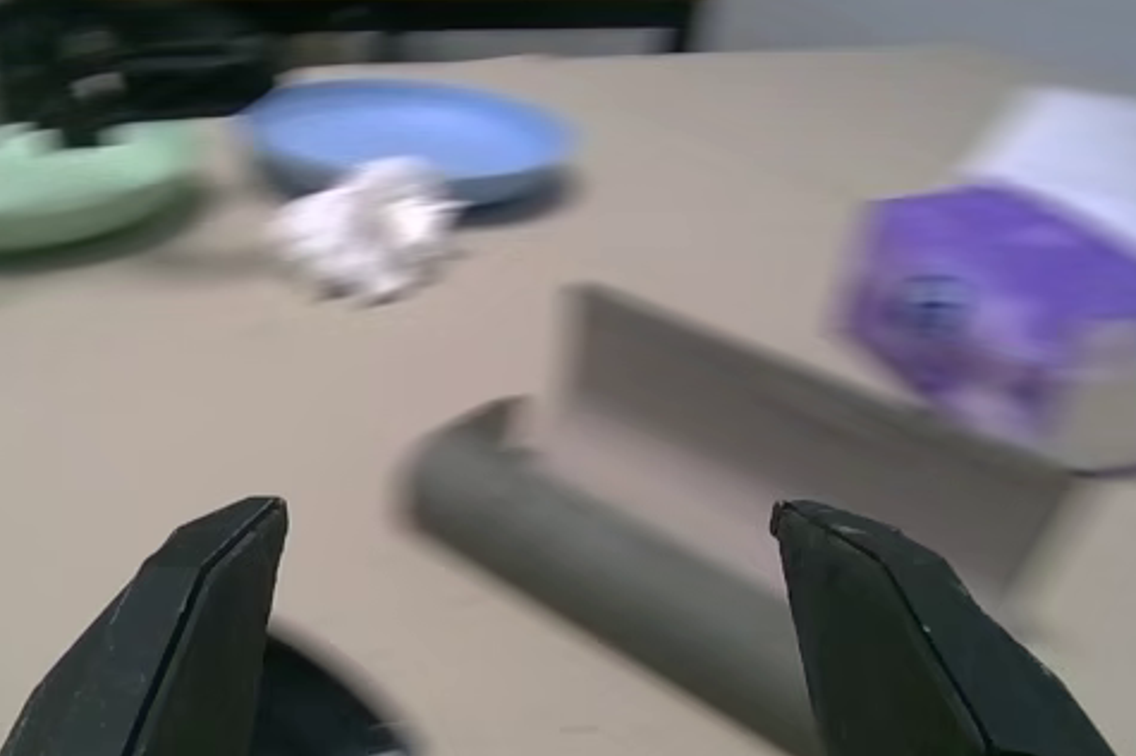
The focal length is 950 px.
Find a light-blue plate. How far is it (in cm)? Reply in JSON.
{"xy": [489, 142], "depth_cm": 57.5}
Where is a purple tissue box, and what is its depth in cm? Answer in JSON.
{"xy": [1053, 338], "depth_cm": 30.5}
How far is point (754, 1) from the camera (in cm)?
168.9
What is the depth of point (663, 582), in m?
0.228
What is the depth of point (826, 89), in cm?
86.1
